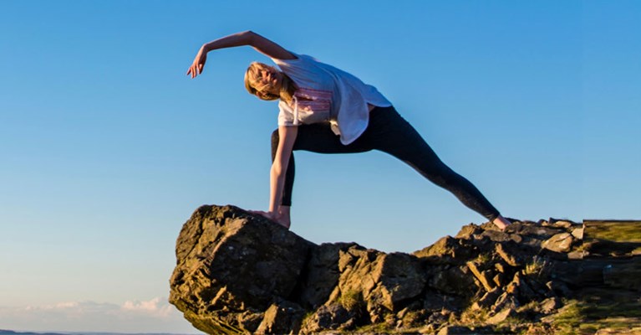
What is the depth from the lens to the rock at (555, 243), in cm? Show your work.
Edges: (541, 246), (574, 240)
True size across the view: about 36.6 cm
Size in pixels = sqrt((574 - 541)^2 + (246 - 240)^2) = 34 px
Focal length: about 820 px
Depth = focal length * true size / size in pixels = 820 * 36.6 / 34 = 882.7 cm
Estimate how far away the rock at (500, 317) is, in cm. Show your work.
Edges: (488, 324), (514, 309)
True size across the view: about 28.4 cm
Size in pixels = sqrt((514 - 488)^2 + (324 - 309)^2) = 30 px
Depth = focal length * true size / size in pixels = 820 * 28.4 / 30 = 776.3 cm
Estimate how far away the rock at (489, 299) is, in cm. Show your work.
Edges: (479, 307), (500, 288)
True size across the view: about 27.7 cm
Size in pixels = sqrt((500 - 479)^2 + (307 - 288)^2) = 28 px
Depth = focal length * true size / size in pixels = 820 * 27.7 / 28 = 811.2 cm
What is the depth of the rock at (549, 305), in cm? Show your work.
Edges: (540, 310), (562, 302)
True size across the view: about 21.9 cm
Size in pixels = sqrt((562 - 540)^2 + (310 - 302)^2) = 23 px
Depth = focal length * true size / size in pixels = 820 * 21.9 / 23 = 780.8 cm
